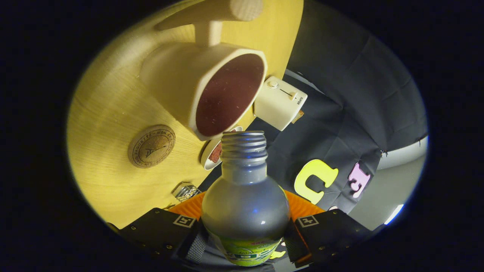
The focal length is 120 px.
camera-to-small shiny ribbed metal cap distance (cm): 7.7
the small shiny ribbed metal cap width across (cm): 2.9
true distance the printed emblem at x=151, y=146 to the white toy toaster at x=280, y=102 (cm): 37.4
